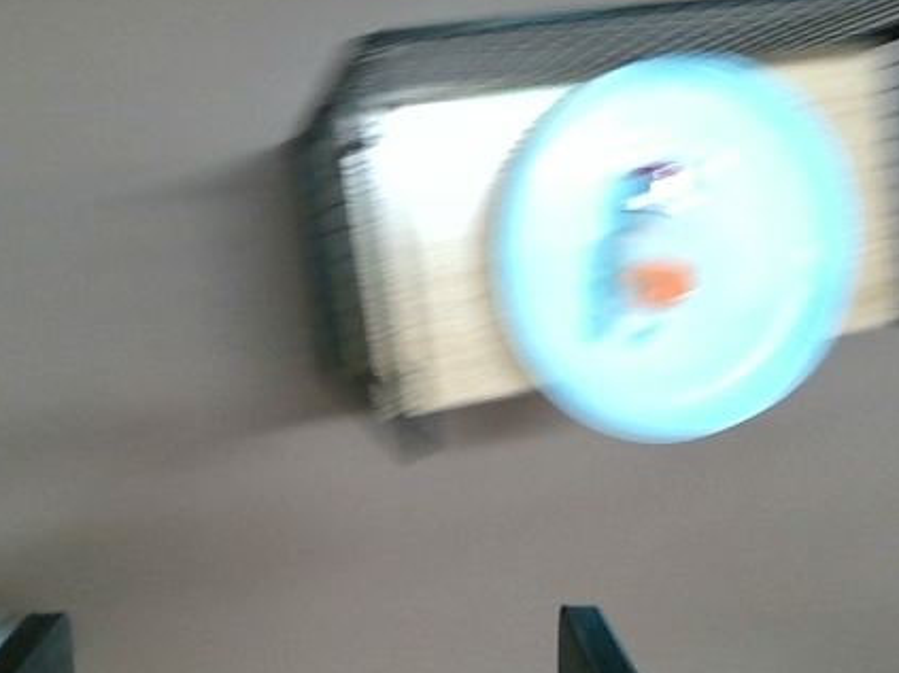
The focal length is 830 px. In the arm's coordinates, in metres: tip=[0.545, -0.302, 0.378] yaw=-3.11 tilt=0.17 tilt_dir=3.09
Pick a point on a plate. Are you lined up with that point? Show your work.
Plate: pixel (747, 330)
Going straight down, the gripper lands at: (256, 355)
Gap right in the picture ≈ 0.243 m
Gap up in the picture ≈ 0.025 m
Picture right, in the arm's axes = (cos(yaw), sin(yaw)) = (cos(-3.11), sin(-3.11)) = (-1.000, -0.032)
Picture up, in the arm's axes = (-sin(yaw), cos(yaw)) = (0.032, -1.000)
Move = gap right * picture right + gap up * picture up = 0.243 * (-1.000, -0.032) + 0.025 * (0.032, -1.000) = (-0.242, -0.033) m
New position = tip + move = (0.545, -0.302) + (-0.242, -0.033) = (0.303, -0.335) m
Distance to move = sqrt((-0.242)^2 + (-0.033)^2) = 0.244 m
Lined up (within 0.02 m)? 0.244 >= 0.02, so no
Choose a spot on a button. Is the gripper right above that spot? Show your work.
Button: pixel (664, 285)
Going straight down, the gripper lands at: (256, 355)
Gap right in the picture ≈ 0.195 m
Gap up in the picture ≈ 0.050 m
Picture right, in the arm's axes = (cos(yaw), sin(yaw)) = (cos(-3.11), sin(-3.11)) = (-1.000, -0.032)
Picture up, in the arm's axes = (-sin(yaw), cos(yaw)) = (0.032, -1.000)
Move = gap right * picture right + gap up * picture up = 0.195 * (-1.000, -0.032) + 0.050 * (0.032, -1.000) = (-0.193, -0.056) m
New position = tip + move = (0.545, -0.302) + (-0.193, -0.056) = (0.352, -0.358) m
Distance to move = sqrt((-0.193)^2 + (-0.056)^2) = 0.201 m
Lined up (within 0.02 m)? 0.201 >= 0.02, so no
